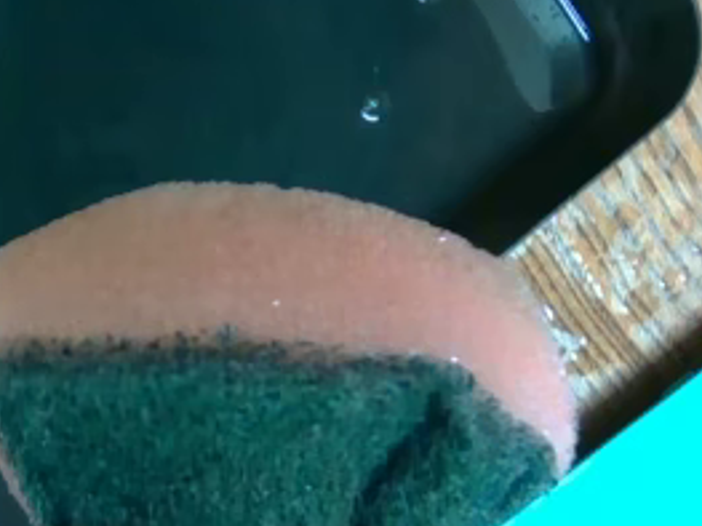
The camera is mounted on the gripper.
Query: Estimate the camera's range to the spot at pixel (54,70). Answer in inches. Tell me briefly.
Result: The distance from the camera to the spot at pixel (54,70) is 9.5 inches.
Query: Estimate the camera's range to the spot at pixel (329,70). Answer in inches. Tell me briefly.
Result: The distance from the camera to the spot at pixel (329,70) is 10.3 inches.
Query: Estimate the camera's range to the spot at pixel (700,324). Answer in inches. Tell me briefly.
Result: The distance from the camera to the spot at pixel (700,324) is 12.1 inches.
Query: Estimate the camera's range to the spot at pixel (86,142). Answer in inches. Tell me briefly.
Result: The distance from the camera to the spot at pixel (86,142) is 9.6 inches.
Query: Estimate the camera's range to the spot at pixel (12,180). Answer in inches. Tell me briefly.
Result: The distance from the camera to the spot at pixel (12,180) is 9.4 inches.
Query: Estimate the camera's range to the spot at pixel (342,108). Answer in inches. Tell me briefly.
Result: The distance from the camera to the spot at pixel (342,108) is 10.4 inches.
